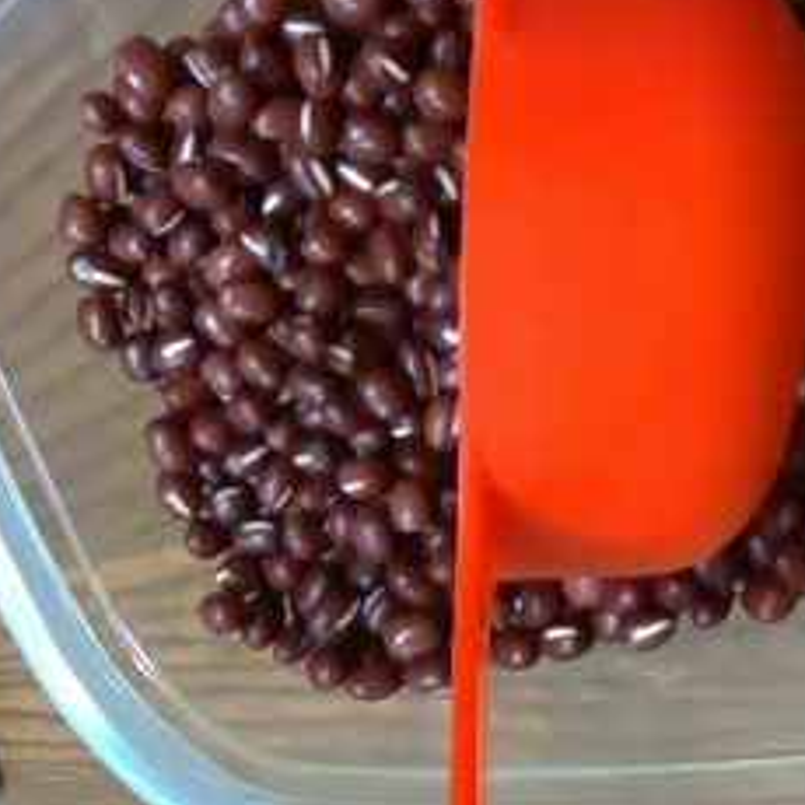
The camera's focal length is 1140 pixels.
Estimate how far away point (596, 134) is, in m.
0.10
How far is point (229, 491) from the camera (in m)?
0.16
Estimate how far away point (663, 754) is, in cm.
19.9
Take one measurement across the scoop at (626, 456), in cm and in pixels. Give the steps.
Physical span ≈ 3.0 cm
Opposite edges: (460, 449), (778, 463)
Apparent span = √((778 − 460)² + (463 − 449)²) = 318 px
